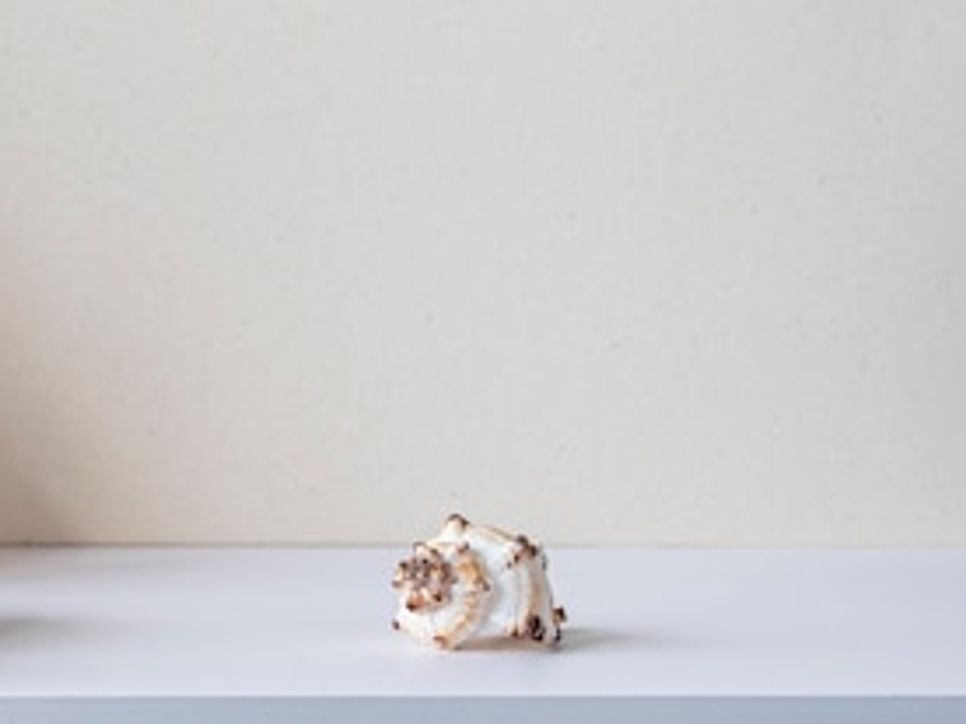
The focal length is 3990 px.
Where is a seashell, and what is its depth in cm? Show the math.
Position in the image: (477, 589)
Edge pixels: (393, 578), (551, 596)
Size in the image = √((551 − 393)² + (596 − 578)²) = 159 px
Real size ≈ 5.1 cm
Distance = focal length × real size / size in the image = 3990 × 5.1 / 159 = 128.0 cm
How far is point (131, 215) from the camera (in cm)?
146.8
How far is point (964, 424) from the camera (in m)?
1.461
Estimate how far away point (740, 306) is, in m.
1.461
